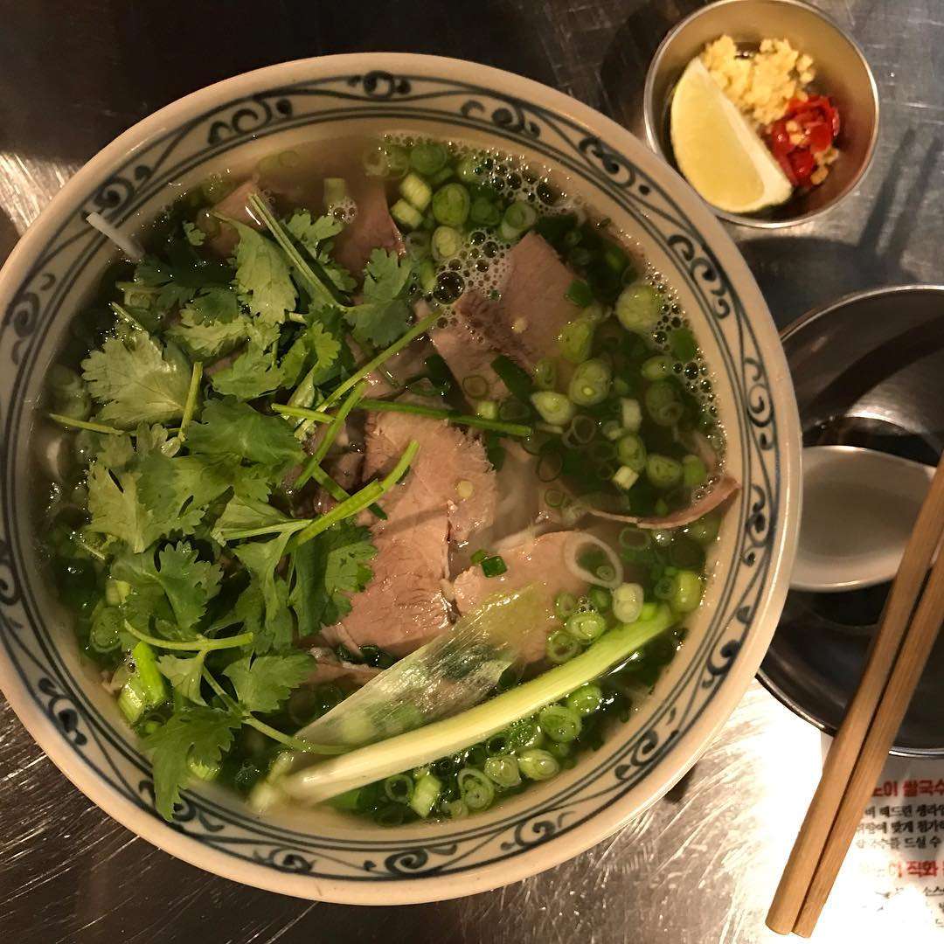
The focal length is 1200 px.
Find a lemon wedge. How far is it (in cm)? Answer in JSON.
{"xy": [721, 148], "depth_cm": 33.4}
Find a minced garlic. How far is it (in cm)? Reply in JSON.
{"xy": [759, 75], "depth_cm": 33.9}
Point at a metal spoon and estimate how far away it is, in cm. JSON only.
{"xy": [854, 516], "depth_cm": 33.6}
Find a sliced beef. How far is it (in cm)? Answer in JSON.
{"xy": [417, 531], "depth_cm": 32.3}
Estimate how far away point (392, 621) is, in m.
0.32
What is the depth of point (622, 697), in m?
0.32
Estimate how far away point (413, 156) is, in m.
0.32
